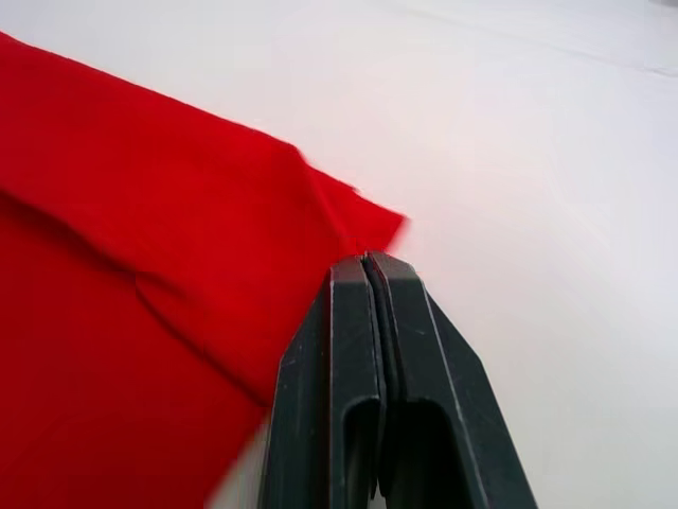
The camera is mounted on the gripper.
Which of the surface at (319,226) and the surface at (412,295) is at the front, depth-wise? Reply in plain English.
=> The surface at (412,295) is the nearer one.
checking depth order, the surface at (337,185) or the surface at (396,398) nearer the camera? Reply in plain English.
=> That would be the surface at (396,398).
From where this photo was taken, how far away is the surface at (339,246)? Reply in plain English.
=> Approximately 10.5 centimeters.
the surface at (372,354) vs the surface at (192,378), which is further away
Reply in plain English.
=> The surface at (192,378) is the farther one.
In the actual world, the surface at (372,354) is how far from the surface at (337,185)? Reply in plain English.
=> Straight line: 7.3 centimeters.
